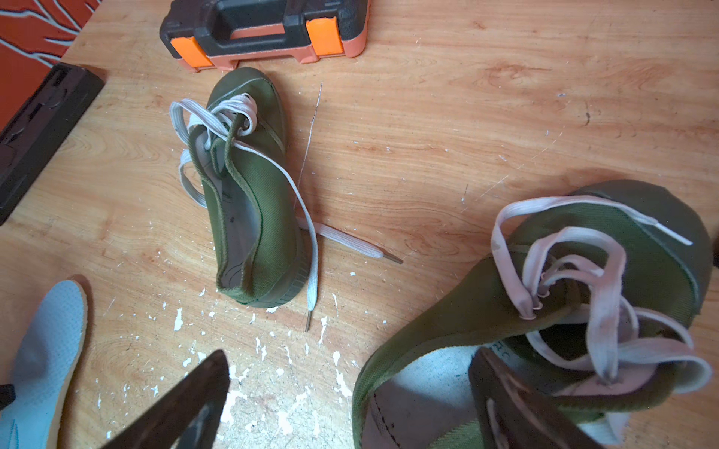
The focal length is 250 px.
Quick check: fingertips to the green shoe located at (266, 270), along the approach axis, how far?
0.092 meters

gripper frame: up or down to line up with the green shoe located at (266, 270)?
down

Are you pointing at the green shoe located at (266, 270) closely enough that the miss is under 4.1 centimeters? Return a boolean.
false

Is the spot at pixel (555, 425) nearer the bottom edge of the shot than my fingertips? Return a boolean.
true

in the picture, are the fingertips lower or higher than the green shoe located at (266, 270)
lower

